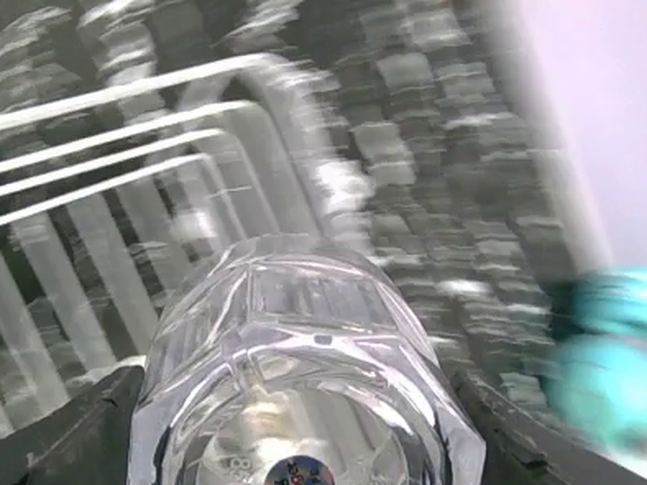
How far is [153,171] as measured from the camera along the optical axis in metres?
0.396

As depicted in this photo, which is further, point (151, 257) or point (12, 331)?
point (151, 257)

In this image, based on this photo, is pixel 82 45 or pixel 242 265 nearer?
pixel 242 265

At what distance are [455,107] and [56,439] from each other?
1.685ft

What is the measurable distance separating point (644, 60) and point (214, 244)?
469mm

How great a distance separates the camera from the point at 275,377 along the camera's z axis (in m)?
0.107

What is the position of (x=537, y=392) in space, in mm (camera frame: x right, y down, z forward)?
(186, 130, 550)

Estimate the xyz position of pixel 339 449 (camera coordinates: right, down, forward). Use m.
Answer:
(0.003, 0.037, 0.112)

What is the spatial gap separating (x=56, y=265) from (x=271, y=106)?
186 mm

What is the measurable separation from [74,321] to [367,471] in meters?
0.280

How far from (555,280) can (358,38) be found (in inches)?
10.99

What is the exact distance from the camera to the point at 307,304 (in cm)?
12.3

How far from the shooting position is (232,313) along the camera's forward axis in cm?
11.9

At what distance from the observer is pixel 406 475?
0.368ft

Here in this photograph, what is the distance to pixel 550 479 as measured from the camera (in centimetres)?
8.2

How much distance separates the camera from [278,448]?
0.111 m

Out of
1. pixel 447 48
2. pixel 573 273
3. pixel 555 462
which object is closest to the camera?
pixel 555 462

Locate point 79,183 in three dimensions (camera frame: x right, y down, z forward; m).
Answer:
(-0.140, -0.034, 0.369)

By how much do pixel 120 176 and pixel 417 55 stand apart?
283 mm

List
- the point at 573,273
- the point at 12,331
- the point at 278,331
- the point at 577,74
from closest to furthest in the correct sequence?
the point at 278,331
the point at 12,331
the point at 573,273
the point at 577,74

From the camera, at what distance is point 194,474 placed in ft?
0.355

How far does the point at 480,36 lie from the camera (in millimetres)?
599

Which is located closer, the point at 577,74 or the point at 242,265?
the point at 242,265
